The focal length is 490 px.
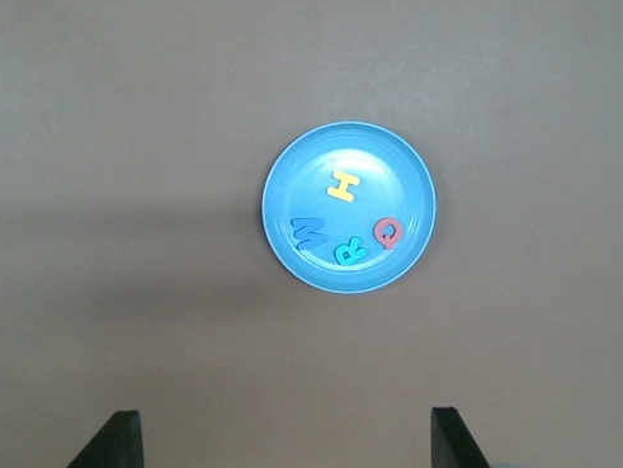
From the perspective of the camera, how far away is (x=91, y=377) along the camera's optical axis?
2.029ft

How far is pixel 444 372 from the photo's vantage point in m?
0.616

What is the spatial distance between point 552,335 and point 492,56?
0.347m

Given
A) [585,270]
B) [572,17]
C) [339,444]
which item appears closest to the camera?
[572,17]

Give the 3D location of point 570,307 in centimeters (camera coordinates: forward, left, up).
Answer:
(60.0, -32.1, -9.1)

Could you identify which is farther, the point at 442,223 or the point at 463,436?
the point at 442,223

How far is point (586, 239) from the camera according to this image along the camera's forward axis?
0.584 m

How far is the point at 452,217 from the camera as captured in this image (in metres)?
0.581

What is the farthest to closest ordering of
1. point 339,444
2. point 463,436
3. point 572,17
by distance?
1. point 339,444
2. point 572,17
3. point 463,436

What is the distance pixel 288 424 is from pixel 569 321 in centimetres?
37.7

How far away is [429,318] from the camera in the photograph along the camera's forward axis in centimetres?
60.3

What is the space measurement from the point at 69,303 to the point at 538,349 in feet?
1.920

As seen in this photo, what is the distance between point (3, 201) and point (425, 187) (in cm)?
49.4

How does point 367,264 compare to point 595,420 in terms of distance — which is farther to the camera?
point 595,420

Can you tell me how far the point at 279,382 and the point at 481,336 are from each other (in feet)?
0.851

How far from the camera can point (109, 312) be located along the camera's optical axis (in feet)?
1.979

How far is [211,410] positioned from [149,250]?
0.219 metres

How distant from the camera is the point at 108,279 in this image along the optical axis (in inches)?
23.46

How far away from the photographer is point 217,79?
55.5cm

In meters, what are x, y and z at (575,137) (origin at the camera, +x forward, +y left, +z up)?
(0.564, -0.307, 0.112)

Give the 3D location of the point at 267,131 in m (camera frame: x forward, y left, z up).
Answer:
(0.565, 0.051, 0.118)

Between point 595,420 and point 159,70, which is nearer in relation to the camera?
point 159,70

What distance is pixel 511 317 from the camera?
0.602 m
